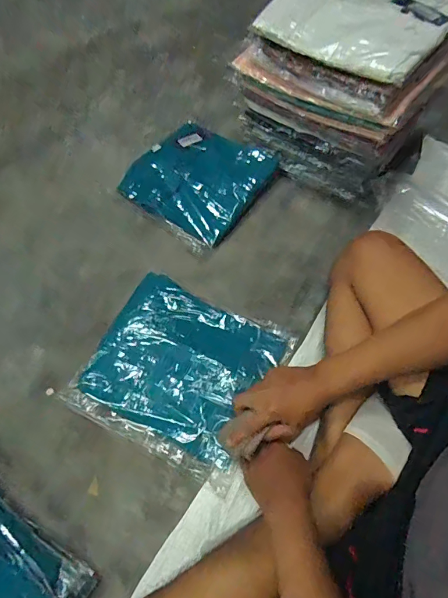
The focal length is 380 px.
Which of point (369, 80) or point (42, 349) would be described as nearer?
point (369, 80)

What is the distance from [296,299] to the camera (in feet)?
2.265

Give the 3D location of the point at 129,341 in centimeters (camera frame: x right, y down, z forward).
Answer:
(-15.9, 7.2, 64.2)

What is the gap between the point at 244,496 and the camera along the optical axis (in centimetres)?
56.1

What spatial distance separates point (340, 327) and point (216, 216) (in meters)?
0.336

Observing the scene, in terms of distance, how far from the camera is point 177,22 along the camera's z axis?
1084mm

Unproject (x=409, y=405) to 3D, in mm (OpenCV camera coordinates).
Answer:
(242, 139, 498)

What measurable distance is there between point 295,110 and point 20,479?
76.6 cm

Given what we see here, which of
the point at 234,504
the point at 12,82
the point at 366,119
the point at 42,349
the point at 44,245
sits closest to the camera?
the point at 234,504

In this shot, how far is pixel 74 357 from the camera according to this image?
0.676m

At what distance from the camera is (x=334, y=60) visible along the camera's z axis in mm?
592

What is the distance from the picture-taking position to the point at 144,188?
78.3 centimetres

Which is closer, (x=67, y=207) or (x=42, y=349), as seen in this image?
(x=42, y=349)

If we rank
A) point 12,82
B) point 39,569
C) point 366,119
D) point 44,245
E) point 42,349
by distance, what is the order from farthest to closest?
point 12,82 > point 44,245 > point 42,349 > point 366,119 > point 39,569

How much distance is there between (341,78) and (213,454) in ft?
2.021

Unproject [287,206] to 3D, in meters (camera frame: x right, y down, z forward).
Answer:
(0.126, -0.183, 0.755)

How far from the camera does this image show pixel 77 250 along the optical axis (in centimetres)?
76.0

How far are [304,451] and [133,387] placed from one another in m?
0.282

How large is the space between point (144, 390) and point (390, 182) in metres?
0.625

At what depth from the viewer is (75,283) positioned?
0.738 m

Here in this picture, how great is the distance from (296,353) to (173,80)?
2.448 feet

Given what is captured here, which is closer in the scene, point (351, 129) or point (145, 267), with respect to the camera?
point (351, 129)

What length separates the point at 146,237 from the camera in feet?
2.475
